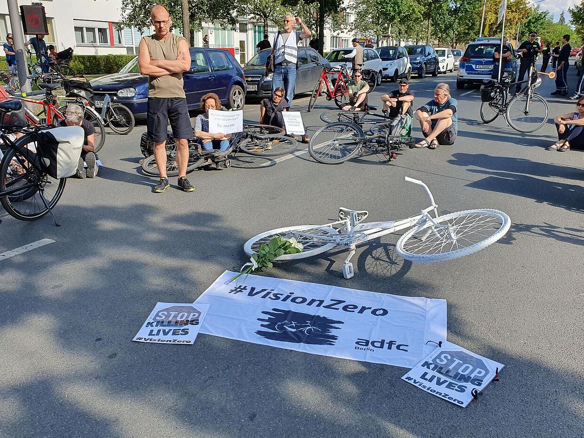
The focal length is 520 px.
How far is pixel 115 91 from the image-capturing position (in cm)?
1114

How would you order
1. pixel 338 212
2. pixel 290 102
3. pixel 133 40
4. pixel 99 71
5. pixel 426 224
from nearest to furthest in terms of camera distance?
pixel 426 224 < pixel 338 212 < pixel 290 102 < pixel 99 71 < pixel 133 40

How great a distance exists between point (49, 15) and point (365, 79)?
2101cm

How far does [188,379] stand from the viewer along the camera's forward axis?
2965mm

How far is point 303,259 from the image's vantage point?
4.62 m

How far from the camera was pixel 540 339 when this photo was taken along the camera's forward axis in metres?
3.36

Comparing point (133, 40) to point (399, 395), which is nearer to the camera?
point (399, 395)

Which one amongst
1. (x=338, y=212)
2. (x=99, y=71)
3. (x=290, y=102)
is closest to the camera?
(x=338, y=212)

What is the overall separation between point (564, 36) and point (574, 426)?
1911 cm

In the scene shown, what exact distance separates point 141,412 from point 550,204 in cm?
542

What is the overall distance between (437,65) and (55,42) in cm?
2355

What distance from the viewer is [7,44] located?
24.1 metres

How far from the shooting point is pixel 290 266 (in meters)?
4.46

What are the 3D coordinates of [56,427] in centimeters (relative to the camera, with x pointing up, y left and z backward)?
(-103, 117, -259)

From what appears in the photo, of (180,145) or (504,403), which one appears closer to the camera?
(504,403)

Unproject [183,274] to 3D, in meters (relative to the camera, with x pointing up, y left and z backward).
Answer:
(-0.46, 0.89, -4.29)

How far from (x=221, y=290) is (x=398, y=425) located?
1.81 meters

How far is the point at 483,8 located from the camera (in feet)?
194

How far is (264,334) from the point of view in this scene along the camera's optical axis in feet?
11.2

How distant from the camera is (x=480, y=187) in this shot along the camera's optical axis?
7.10 m

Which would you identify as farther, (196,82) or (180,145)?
(196,82)

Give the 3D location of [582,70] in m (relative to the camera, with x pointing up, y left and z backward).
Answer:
(5.34, -10.45, -18.68)

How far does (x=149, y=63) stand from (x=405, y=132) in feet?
14.8
